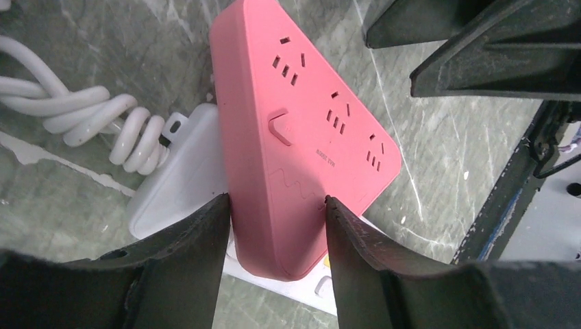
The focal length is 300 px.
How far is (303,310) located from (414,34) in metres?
0.24

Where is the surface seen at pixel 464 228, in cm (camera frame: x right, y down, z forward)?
(22.2, 7.9, 37.2)

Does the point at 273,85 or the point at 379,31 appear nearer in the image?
the point at 273,85

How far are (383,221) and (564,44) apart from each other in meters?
0.19

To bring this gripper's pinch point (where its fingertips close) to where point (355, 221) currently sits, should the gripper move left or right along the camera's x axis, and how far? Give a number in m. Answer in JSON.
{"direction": "right", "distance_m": 0.030}

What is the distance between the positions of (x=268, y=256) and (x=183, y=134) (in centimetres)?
7.8

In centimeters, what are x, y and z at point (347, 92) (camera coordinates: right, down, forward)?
(3.4, -4.3, 17.5)

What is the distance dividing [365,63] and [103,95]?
0.581 ft

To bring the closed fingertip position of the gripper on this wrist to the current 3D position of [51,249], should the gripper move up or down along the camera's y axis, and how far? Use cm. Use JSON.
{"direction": "down", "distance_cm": 2.6}

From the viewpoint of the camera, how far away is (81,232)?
0.519 feet

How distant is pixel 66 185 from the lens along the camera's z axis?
15.0 centimetres

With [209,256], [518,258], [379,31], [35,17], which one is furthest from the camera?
[518,258]

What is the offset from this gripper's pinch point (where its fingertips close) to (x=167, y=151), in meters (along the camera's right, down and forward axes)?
(-0.057, -0.025, 0.003)

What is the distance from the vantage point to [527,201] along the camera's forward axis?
17.31 inches

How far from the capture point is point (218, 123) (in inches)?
5.95

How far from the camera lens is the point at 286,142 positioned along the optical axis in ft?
0.44

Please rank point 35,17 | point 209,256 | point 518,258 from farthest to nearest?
point 518,258
point 35,17
point 209,256

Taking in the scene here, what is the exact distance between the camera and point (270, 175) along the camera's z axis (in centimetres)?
12.6

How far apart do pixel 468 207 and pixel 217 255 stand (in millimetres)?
349

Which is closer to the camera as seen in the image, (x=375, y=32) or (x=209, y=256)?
(x=209, y=256)

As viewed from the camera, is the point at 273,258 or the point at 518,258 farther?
the point at 518,258

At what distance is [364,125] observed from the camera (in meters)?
0.18

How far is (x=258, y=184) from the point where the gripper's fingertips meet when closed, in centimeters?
2.6

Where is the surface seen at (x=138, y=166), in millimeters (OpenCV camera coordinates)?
(-72, 0, 141)

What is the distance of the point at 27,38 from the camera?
0.423 ft

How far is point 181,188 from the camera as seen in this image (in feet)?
0.49

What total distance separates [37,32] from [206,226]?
11.9 cm
